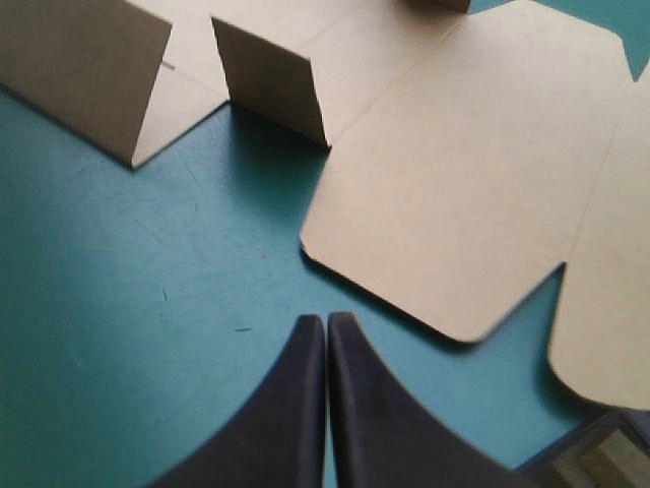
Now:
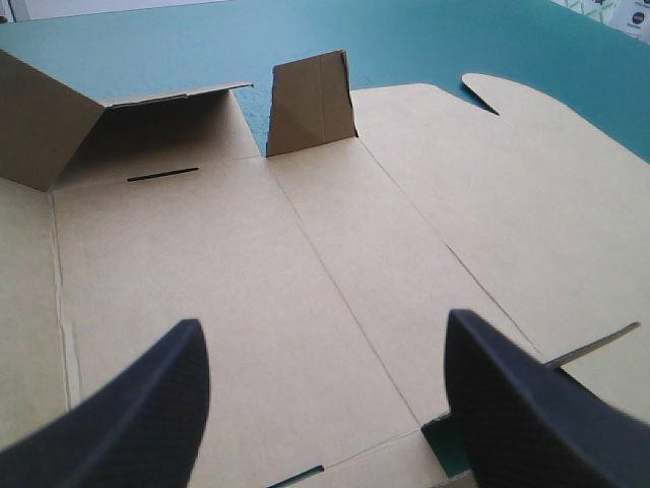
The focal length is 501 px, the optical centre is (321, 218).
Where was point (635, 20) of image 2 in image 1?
out of view
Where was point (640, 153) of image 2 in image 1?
out of view
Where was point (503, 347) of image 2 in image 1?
on the gripper
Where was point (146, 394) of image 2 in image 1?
on the gripper
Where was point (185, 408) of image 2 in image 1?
on the gripper
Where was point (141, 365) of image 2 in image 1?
on the gripper
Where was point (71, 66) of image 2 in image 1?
out of view
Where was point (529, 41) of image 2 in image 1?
out of view
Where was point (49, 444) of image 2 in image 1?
on the gripper
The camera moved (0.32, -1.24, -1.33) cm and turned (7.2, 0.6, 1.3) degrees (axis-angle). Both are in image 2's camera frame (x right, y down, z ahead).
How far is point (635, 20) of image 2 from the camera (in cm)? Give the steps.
Same point in image 1: out of view, so can't triangulate
Estimated depth ≈ 104.6 cm
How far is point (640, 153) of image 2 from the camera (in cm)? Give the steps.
Same point in image 1: out of view, so can't triangulate
Estimated depth ≈ 54.2 cm
